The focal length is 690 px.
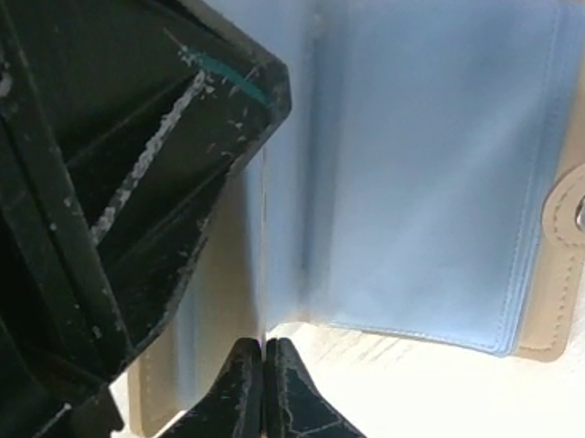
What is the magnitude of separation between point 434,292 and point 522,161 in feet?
0.139

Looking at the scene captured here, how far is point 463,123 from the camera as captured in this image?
179 mm

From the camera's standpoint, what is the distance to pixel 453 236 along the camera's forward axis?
0.615 ft

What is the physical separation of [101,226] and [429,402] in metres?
0.147

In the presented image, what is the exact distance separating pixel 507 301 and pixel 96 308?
0.441 ft

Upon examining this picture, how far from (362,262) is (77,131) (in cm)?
11.2

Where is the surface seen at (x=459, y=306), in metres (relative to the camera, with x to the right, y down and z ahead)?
(0.047, 0.025, 0.193)

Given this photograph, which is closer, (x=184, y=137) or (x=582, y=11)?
(x=184, y=137)

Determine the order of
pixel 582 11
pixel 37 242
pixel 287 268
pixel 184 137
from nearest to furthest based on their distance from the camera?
pixel 37 242
pixel 184 137
pixel 582 11
pixel 287 268

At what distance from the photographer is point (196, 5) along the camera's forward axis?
0.112m

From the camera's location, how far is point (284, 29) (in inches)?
6.92

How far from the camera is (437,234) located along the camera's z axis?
18.8cm

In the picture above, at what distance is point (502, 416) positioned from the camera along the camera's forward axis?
0.208 metres

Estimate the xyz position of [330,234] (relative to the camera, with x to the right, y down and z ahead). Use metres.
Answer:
(0.011, 0.005, 0.194)

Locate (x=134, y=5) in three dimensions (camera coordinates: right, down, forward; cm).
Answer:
(-2.3, -3.1, 10.2)

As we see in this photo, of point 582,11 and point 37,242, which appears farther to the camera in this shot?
point 582,11

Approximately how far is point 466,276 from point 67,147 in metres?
0.125

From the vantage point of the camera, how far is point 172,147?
0.384 feet

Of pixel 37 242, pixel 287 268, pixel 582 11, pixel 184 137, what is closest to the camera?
pixel 37 242

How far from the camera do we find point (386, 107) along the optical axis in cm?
18.2

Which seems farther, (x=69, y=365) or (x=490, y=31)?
(x=490, y=31)

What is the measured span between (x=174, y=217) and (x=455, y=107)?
88 millimetres

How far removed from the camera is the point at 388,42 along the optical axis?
7.04 inches
